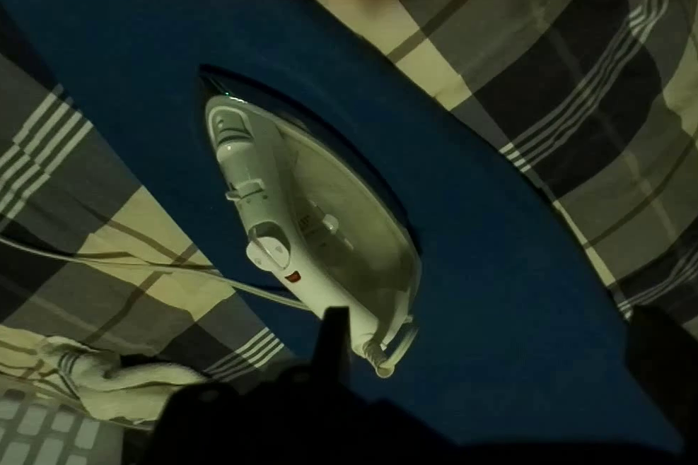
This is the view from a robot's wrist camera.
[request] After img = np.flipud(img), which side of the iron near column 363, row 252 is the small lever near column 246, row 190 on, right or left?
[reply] left
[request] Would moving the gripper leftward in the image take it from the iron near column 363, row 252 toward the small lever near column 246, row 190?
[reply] yes
